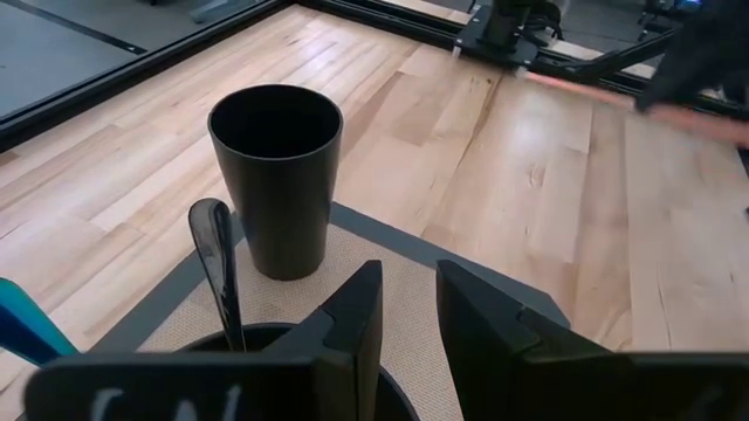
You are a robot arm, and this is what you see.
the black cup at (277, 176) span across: 6.9 centimeters
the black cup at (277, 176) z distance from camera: 20.9 centimeters
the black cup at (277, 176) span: 13.9 centimeters
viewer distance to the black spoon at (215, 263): 18.6 centimeters
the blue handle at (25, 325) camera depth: 15.0 centimeters
